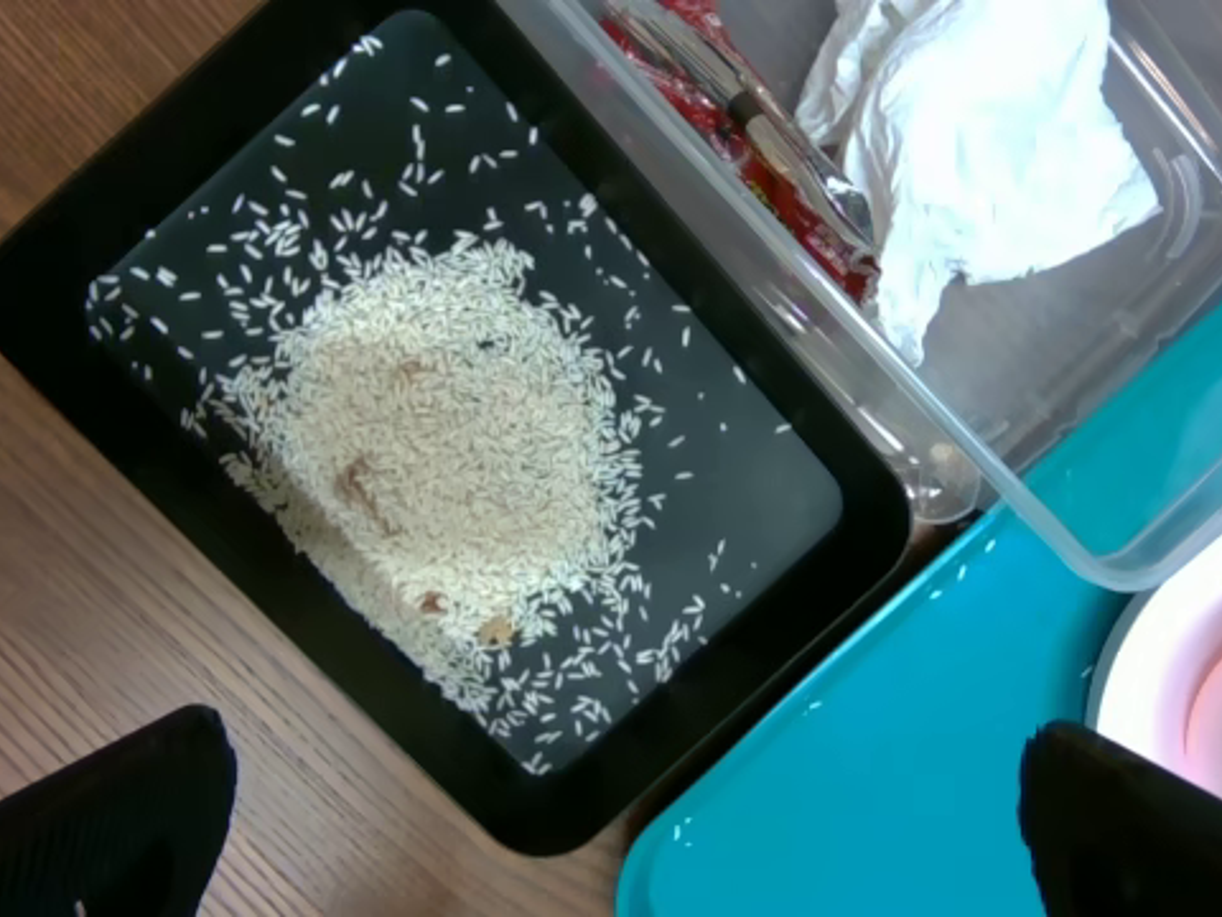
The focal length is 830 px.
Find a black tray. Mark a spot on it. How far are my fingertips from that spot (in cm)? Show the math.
Where the fingertips would meet: pixel (624, 754), depth ~ 9.5 cm
Black tray: pixel (540, 813), depth ~ 31.7 cm
Forward = object depth - fingertip depth = 31.7 - 9.5 = 22.2 cm
Right of the fingertips ~ -3.4 cm
Down from the fingertips ~ 10.2 cm
Straight-line distance = sqrt(forward**2 + right**2 + down**2) = sqrt(22.2**2 + (-3.4)**2 + 10.2**2) = 24.7 cm
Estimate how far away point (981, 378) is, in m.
0.322
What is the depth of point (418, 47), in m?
0.293
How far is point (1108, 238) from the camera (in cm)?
31.1
